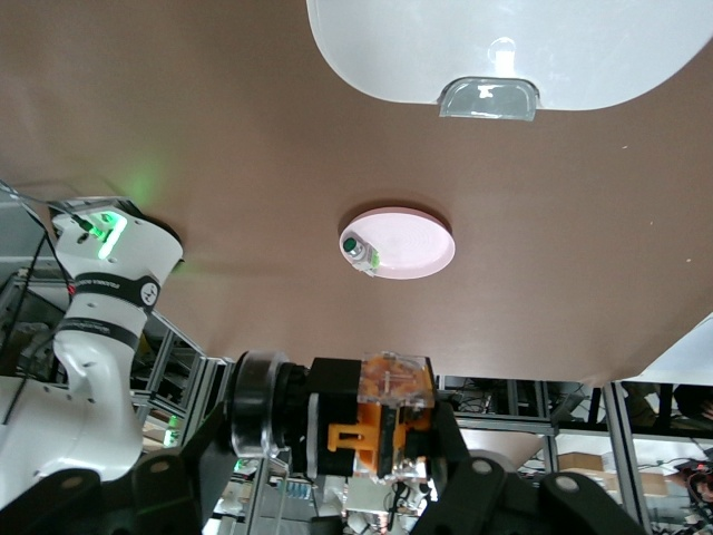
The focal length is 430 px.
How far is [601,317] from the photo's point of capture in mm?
838

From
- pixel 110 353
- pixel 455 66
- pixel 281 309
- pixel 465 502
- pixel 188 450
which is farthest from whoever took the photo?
pixel 281 309

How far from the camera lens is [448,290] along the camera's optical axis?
81.0 cm

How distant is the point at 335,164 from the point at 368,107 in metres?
0.10

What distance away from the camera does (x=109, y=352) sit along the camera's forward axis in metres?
0.63

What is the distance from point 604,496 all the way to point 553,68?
0.824 ft

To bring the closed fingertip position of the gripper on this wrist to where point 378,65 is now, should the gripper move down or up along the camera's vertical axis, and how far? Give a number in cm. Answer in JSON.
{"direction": "up", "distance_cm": 19.6}

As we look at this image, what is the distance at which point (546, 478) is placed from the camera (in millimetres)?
107

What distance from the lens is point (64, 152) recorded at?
1.956 feet

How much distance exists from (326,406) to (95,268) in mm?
686

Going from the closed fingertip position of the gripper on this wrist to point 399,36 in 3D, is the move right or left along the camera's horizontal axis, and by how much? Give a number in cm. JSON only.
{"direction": "right", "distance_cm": 3.4}

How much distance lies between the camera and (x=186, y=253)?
2.609ft

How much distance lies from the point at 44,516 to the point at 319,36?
0.27 metres

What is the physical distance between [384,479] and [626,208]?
1.917 feet

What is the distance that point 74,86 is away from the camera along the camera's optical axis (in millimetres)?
499

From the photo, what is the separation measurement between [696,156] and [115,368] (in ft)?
2.66

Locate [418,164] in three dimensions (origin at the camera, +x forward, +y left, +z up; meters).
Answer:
(0.548, -0.074, 0.137)

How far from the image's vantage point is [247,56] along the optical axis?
17.47 inches

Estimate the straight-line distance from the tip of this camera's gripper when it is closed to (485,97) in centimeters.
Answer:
23.5

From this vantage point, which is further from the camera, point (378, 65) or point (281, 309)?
point (281, 309)

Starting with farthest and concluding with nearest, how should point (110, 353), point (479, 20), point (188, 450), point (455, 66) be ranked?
1. point (110, 353)
2. point (455, 66)
3. point (479, 20)
4. point (188, 450)

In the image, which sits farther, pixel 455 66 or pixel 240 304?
pixel 240 304

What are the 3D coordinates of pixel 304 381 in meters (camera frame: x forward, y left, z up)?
(0.147, 0.019, -0.037)

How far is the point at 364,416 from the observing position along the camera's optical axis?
0.450 ft

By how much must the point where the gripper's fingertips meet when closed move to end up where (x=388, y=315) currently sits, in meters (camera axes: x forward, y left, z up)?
(0.766, -0.071, -0.032)

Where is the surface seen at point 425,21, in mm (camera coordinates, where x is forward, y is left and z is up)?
(250, -38, 146)

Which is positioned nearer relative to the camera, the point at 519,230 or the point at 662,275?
the point at 519,230
